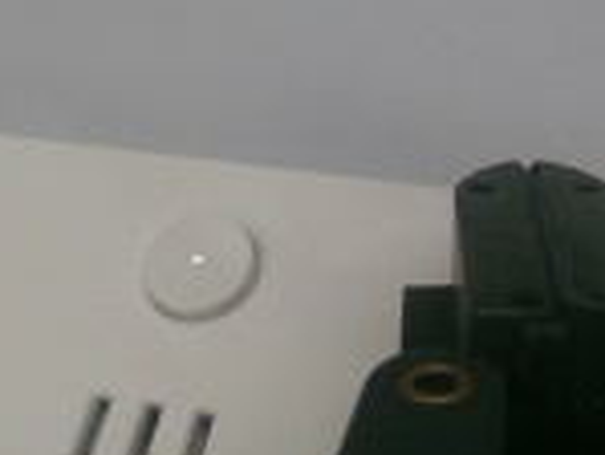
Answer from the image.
**Question:** Let me know the depth of the spot at (95, 119). (in millimeters) Roughly is fine. Answer in a sentence.
**Answer:** From where the picture was taken, the spot at (95, 119) is about 177 mm away.

**Question:** Which one is less deep in the scene, the spot at (221, 444) or the spot at (574, 103)? Answer in a sentence.
**Answer:** Between the spot at (221, 444) and the spot at (574, 103), the one closer to the camera is the spot at (221, 444).

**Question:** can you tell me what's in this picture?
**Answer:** a blurry close-up of a pale surface with a raised white disc and three dark slots, next to a dark gripper part with a brass-coloured ring, and a plain grey area behind.

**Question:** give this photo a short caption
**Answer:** round white disc on a pale panel

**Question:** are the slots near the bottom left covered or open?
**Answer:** they look open

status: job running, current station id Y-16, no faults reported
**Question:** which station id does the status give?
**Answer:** the status gives station id Y-16.

**Question:** What is the depth value of the spot at (188, 367) in millimeters? Roughly is fine. Answer in a sentence.
**Answer:** The distance from the camera to the spot at (188, 367) is 113 mm.

**Question:** From the camera's point of view, which is nearer: the button at pixel (200, 262) or the spot at (91, 83)? Answer in a sentence.
**Answer:** Of the button at pixel (200, 262) and the spot at (91, 83), the lower depth value goes to the button at pixel (200, 262).

